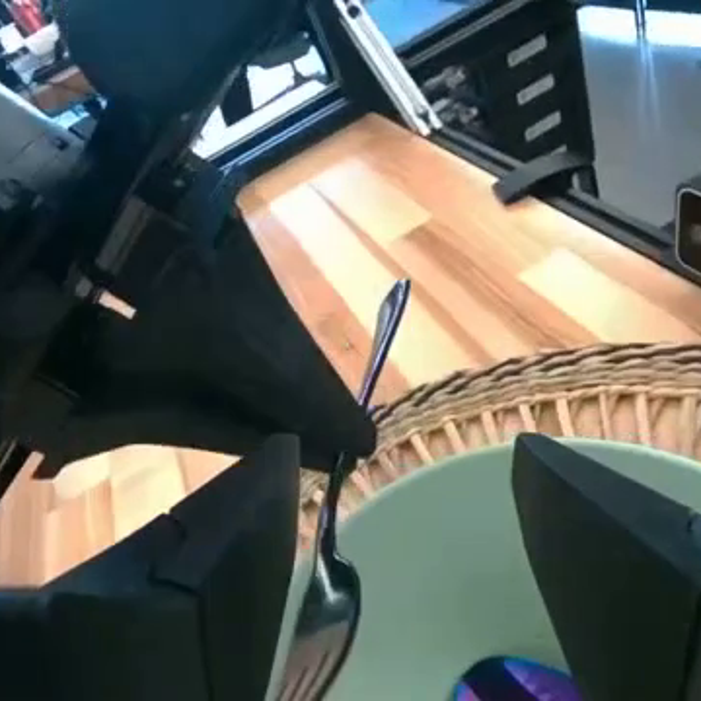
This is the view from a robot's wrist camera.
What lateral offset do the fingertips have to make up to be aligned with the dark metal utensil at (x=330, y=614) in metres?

0.015 m to the left

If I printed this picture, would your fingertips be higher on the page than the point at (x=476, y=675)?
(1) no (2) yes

2

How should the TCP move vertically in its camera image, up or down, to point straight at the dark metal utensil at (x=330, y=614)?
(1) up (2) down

2

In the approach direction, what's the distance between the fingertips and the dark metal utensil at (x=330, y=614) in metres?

0.018 m

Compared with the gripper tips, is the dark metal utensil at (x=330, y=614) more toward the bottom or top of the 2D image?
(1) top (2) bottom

2

